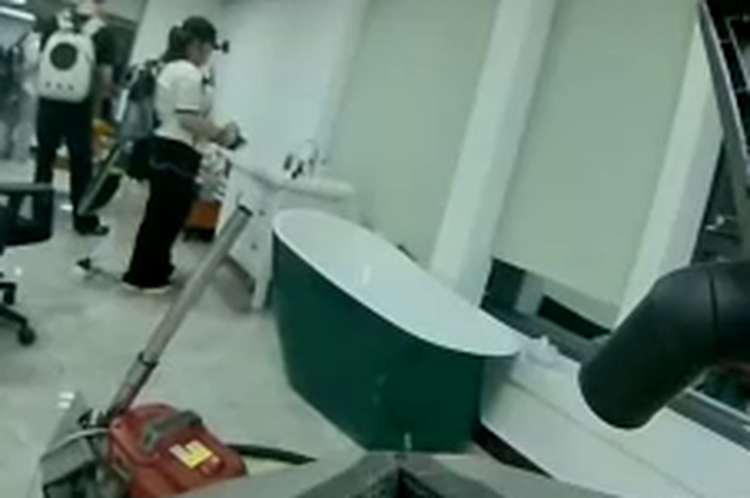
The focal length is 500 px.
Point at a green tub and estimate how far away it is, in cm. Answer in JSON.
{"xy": [379, 343], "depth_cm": 165.6}
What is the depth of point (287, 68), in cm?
416.8
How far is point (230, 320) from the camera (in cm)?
253.2
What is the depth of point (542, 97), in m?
2.23
